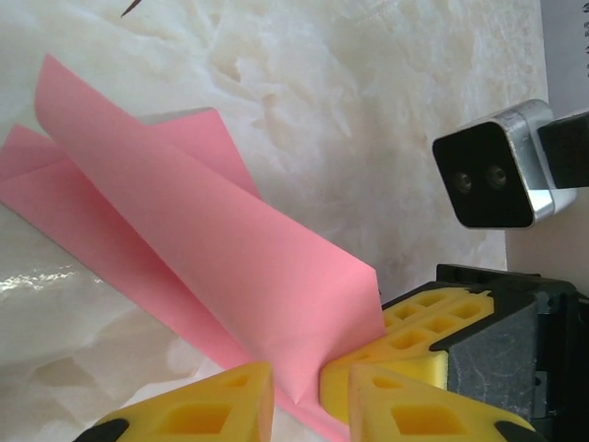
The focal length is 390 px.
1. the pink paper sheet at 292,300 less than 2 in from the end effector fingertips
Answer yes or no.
Yes.
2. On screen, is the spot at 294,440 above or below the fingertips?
Below.
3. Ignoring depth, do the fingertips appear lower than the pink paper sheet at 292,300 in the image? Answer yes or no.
Yes.
